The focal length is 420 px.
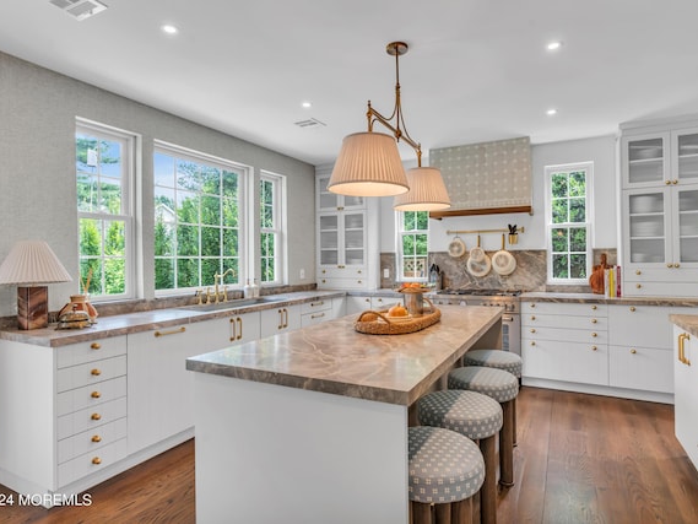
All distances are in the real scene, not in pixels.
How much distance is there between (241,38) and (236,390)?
1.96 meters

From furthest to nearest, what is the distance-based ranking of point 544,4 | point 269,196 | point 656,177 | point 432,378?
point 269,196
point 656,177
point 544,4
point 432,378

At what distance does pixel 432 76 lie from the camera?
9.53 feet

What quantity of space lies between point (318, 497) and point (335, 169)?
1.28m

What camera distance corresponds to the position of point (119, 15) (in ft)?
7.19

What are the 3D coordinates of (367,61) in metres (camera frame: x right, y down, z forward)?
(0.12, -1.27, 2.68)

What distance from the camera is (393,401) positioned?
1.20 metres

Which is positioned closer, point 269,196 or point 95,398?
point 95,398

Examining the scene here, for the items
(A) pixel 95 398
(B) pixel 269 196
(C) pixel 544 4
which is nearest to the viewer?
(C) pixel 544 4

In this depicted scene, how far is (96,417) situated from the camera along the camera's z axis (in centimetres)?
247

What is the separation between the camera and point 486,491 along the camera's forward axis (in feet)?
6.22

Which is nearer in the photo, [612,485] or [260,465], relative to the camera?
[260,465]

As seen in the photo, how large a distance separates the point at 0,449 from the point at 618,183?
5154mm

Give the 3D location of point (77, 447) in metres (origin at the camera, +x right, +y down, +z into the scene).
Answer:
(-1.50, 1.03, 2.39)

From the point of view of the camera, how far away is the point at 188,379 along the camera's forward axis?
309 centimetres

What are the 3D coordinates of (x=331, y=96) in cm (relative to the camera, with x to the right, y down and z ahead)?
(-13, -128, 326)

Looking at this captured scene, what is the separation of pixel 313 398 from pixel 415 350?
0.51 m

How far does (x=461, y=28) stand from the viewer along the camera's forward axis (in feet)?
7.55

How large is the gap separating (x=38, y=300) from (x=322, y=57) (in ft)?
7.37

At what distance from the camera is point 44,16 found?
7.23 feet

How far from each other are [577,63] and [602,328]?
7.82 feet

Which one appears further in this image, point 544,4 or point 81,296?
point 81,296

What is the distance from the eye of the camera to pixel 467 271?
4.96m
